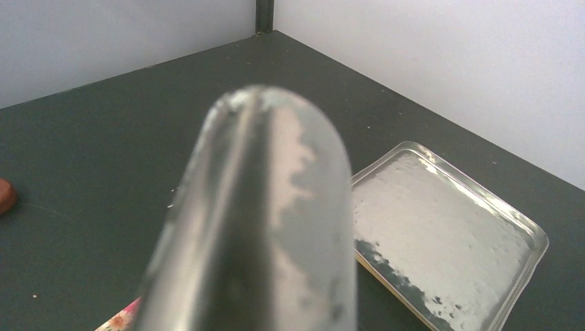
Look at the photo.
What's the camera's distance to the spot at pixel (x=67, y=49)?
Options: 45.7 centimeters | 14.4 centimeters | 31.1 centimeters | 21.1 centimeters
45.7 centimeters
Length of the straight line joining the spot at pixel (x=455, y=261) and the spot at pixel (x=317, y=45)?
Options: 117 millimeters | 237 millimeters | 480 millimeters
480 millimeters
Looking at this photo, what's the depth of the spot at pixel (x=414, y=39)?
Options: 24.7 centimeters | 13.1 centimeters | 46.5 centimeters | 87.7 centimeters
46.5 centimeters
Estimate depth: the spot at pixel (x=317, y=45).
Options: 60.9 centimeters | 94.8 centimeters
60.9 centimeters
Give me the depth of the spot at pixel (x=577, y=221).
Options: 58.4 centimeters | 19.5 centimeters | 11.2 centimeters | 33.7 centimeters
33.7 centimeters
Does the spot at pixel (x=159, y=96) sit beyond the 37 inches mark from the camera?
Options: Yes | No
No
